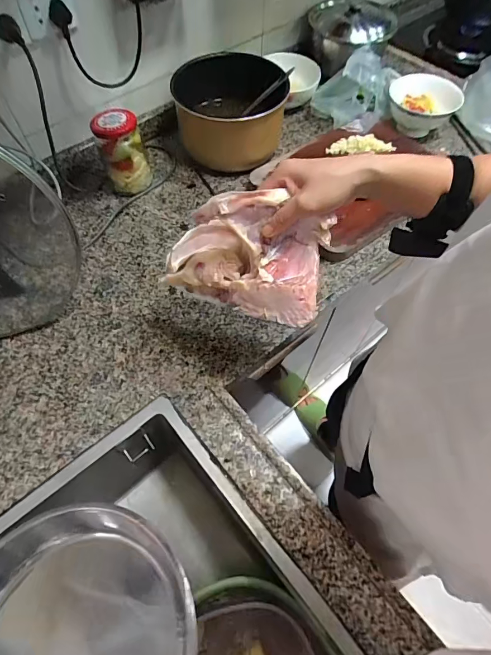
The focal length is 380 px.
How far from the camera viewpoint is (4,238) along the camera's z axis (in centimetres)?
70.7

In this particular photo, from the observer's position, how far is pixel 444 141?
34.92 inches

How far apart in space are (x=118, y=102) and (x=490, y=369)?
86.0 centimetres

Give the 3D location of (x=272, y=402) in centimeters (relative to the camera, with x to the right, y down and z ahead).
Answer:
(9.5, 26.3, 135.2)

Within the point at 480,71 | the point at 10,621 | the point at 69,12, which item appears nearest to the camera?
the point at 10,621

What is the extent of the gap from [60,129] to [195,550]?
0.859 m

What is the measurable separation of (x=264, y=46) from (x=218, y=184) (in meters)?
0.473

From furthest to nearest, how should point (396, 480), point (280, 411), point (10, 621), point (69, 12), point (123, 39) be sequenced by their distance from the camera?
point (280, 411) → point (123, 39) → point (69, 12) → point (10, 621) → point (396, 480)

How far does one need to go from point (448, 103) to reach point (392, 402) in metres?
0.863

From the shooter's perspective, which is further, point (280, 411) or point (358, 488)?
point (280, 411)

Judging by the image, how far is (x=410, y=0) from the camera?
111.7cm

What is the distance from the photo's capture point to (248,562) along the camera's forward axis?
0.696 meters

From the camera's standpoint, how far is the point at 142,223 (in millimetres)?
764

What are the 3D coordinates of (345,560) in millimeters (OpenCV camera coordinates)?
(124, 290, 485)

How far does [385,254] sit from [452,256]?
42.6cm

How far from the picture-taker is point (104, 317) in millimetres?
650

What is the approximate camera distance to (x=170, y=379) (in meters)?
0.597

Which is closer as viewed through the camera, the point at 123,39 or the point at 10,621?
the point at 10,621

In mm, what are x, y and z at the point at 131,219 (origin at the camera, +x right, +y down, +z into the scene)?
(-231, -218, 769)

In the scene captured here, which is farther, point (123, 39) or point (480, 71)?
point (480, 71)

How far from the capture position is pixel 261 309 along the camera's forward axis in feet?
1.468

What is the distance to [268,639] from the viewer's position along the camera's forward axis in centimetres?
56.6

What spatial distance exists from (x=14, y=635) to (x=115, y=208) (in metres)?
0.689
